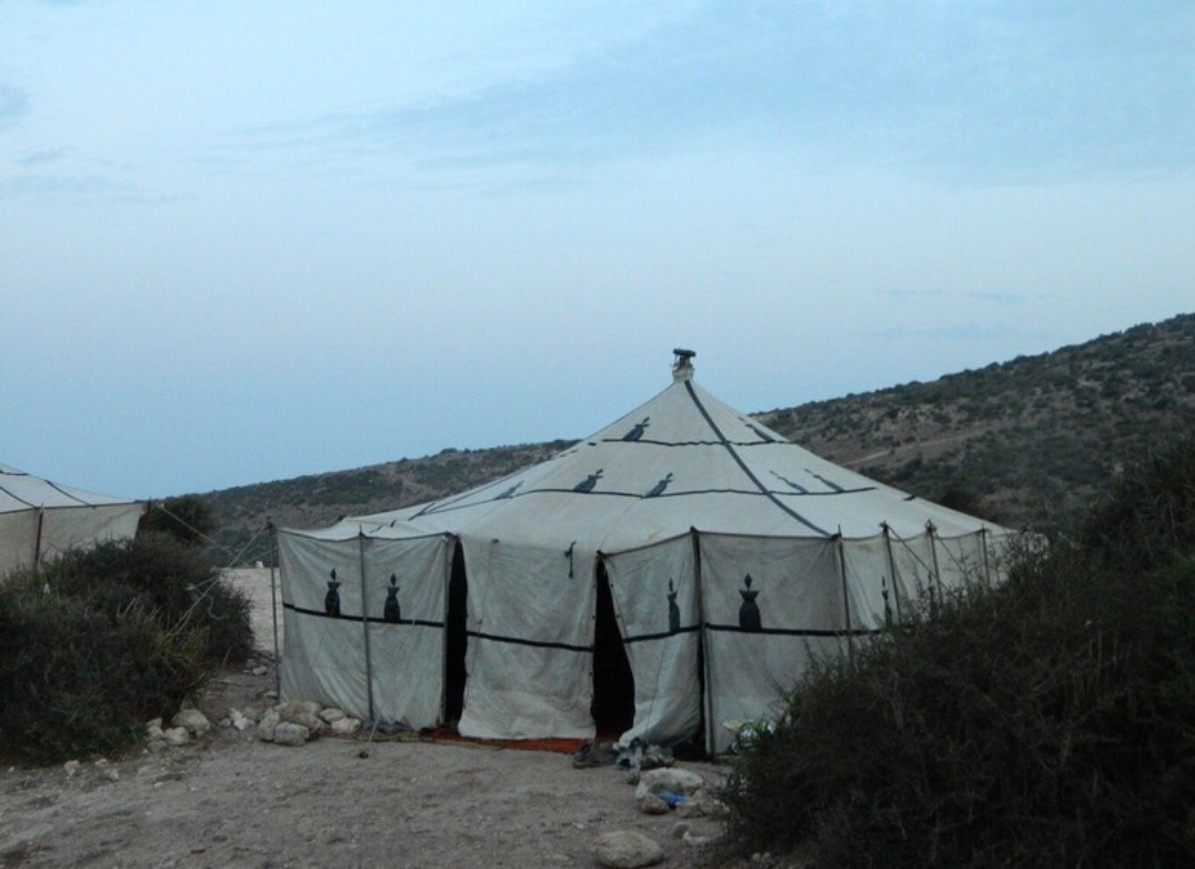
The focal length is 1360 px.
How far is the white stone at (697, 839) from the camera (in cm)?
759.2
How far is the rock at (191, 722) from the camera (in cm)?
1215.6
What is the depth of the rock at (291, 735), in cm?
1177.3
